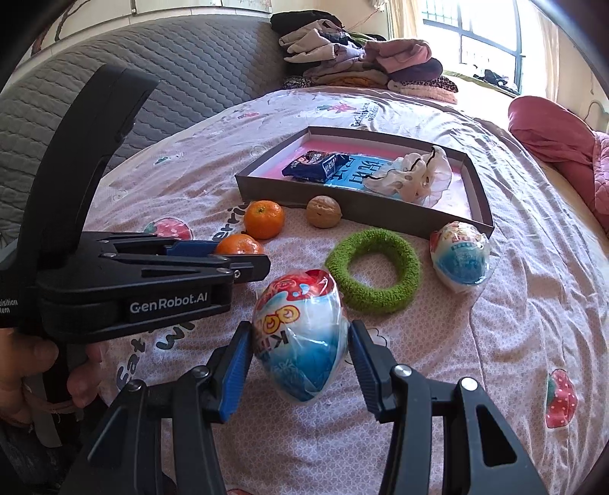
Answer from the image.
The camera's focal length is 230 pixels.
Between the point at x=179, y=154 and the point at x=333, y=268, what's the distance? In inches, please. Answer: 18.8 in
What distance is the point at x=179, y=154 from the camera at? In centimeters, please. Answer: 43.1 cm
